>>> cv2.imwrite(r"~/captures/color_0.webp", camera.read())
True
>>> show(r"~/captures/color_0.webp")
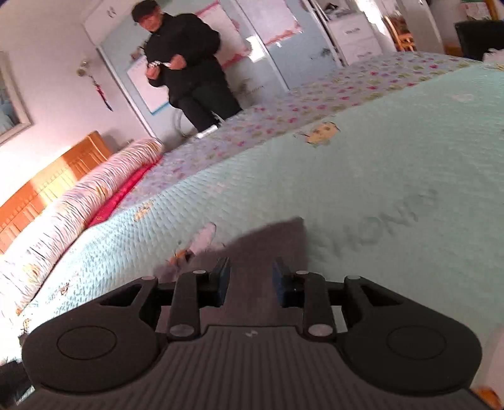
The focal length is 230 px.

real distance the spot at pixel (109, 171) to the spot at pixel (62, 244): 48.5 cm
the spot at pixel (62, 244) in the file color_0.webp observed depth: 75.5 cm
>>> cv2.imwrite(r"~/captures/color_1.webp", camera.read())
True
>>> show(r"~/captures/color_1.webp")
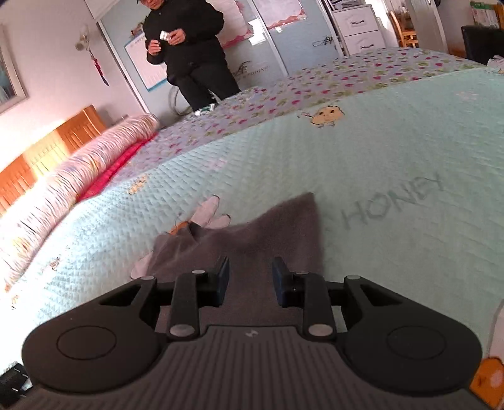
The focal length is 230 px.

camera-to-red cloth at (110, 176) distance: 103.0 cm
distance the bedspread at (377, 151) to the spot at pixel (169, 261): 29.0 cm
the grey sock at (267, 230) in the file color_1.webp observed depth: 21.7 cm
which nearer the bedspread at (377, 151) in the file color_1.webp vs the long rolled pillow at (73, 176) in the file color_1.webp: the bedspread
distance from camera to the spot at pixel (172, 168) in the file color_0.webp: 97.7 cm
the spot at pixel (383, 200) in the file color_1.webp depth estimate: 21.2 cm
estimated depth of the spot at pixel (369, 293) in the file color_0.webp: 7.5 cm
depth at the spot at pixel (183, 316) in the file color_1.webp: 6.3 cm
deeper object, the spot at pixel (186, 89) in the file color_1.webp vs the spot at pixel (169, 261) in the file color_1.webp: the spot at pixel (186, 89) in the file color_1.webp
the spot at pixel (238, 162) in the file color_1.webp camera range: 43.9 cm
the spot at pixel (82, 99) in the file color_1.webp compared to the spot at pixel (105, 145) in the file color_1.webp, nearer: the spot at pixel (105, 145) in the file color_1.webp
